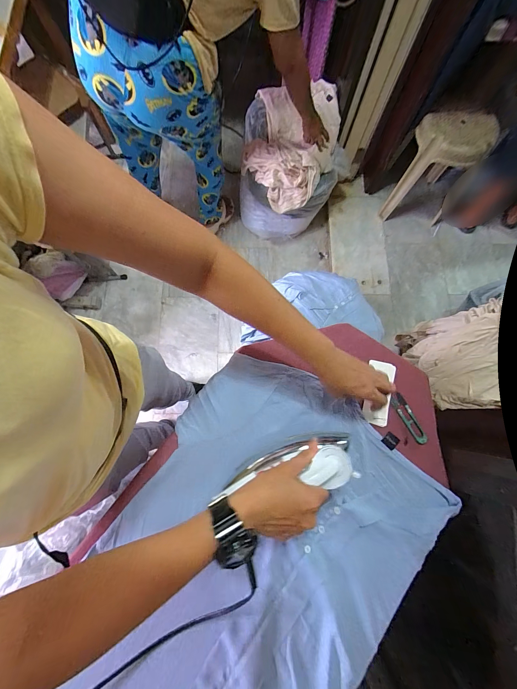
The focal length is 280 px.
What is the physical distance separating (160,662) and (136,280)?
4.689ft

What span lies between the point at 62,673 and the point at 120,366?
0.334 m

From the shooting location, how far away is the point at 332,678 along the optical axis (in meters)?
0.406

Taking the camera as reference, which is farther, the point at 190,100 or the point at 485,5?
the point at 485,5

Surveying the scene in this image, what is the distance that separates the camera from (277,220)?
1428 millimetres

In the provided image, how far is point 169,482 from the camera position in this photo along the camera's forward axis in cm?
49.0

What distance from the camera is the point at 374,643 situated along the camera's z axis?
0.423m

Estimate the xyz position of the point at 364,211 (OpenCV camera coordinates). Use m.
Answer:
(0.592, -0.746, 1.558)

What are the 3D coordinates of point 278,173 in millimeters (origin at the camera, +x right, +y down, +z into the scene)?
(85, -726, 1180)

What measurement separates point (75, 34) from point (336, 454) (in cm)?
114.5

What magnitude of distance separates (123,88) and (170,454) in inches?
37.32

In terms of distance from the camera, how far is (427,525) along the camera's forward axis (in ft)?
1.500

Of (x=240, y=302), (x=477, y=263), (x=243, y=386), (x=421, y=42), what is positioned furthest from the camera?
(x=477, y=263)

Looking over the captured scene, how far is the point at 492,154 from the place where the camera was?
124.7 centimetres

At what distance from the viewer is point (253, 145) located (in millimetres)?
1219

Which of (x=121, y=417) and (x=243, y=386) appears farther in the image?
(x=243, y=386)

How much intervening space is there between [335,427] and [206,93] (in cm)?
99.1

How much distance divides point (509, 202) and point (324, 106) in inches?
40.03

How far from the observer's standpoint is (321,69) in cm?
128.0

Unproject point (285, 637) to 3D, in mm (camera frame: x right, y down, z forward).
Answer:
(42, 449, 426)

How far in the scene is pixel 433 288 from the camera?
1.454m

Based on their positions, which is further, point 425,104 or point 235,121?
point 235,121

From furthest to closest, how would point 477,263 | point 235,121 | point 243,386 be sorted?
point 235,121, point 477,263, point 243,386
